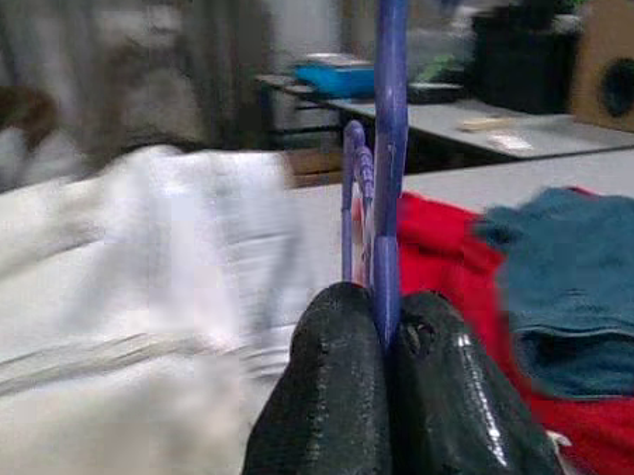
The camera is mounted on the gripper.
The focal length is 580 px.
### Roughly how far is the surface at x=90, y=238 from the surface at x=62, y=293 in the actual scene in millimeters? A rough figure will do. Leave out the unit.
45

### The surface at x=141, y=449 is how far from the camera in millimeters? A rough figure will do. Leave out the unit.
165

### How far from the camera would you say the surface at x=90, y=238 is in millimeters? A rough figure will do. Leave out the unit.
251

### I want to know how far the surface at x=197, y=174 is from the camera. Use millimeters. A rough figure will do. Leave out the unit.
311

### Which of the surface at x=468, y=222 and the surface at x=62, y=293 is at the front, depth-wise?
surface at x=62, y=293

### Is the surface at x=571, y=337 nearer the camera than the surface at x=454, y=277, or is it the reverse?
surface at x=571, y=337

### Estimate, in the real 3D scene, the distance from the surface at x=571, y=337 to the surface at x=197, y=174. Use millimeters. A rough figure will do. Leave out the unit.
229

